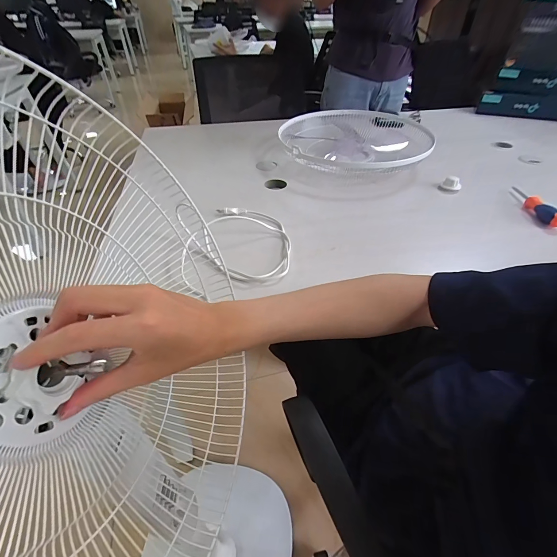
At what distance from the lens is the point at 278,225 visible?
67.5 cm

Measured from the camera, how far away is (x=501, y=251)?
2.037ft

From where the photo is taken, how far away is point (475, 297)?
320mm

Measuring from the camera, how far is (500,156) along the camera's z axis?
90.4 centimetres

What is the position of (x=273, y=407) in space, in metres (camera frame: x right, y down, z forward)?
(-0.016, 0.431, 1.034)

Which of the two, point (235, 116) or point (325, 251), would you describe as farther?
point (235, 116)

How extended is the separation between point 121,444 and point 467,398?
47.3 cm

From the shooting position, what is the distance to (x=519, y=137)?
0.986 metres

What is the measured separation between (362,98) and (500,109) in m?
0.498

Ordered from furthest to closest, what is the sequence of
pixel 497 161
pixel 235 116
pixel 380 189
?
pixel 235 116 > pixel 497 161 > pixel 380 189

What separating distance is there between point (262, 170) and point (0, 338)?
76.2 centimetres

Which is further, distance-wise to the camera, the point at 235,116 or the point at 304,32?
the point at 235,116

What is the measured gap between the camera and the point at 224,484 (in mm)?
747

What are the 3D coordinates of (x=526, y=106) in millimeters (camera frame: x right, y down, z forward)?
(884, -616, 1101)

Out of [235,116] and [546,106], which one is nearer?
[546,106]

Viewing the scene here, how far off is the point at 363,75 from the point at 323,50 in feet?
2.652

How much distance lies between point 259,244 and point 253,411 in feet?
2.116

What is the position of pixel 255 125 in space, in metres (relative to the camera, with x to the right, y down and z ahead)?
(-0.085, -0.559, 1.124)

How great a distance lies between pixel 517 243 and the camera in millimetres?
626

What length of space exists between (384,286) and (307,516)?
87.3 centimetres

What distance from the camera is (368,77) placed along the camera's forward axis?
1.089 meters

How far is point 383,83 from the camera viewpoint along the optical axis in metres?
1.098

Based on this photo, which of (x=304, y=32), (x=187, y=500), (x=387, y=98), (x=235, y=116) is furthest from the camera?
(x=235, y=116)
